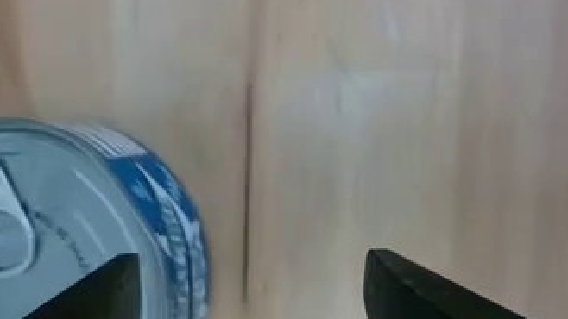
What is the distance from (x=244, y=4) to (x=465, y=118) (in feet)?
0.20

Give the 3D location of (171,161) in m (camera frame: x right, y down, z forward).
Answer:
(-0.031, 0.000, 0.152)

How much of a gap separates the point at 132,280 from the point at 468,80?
3.48 inches

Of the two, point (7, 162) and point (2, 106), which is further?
point (2, 106)

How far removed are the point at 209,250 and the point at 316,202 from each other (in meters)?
0.03

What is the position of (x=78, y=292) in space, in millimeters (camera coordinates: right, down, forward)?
(-31, 20, 81)

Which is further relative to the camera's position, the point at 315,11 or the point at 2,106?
the point at 2,106

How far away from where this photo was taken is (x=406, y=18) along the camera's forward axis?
0.449 ft

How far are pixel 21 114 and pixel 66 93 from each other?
0.057 feet

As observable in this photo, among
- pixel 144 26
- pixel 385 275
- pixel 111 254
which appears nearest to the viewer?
pixel 385 275

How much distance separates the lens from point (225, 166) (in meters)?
0.15

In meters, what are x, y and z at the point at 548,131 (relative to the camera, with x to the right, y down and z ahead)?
(0.058, -0.006, 0.132)

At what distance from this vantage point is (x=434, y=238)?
13.9 centimetres

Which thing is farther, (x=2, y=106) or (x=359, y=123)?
(x=2, y=106)

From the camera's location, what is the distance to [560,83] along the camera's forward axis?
0.429 feet

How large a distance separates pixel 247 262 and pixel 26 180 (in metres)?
0.06

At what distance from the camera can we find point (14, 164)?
0.13m

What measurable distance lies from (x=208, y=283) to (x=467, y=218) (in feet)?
0.22

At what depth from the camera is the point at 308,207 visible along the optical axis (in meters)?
0.14

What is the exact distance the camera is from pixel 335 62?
0.462 ft

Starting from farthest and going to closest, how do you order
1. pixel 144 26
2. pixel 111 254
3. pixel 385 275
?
pixel 144 26
pixel 111 254
pixel 385 275

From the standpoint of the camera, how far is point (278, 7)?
0.469 feet

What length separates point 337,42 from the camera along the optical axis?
0.461 ft
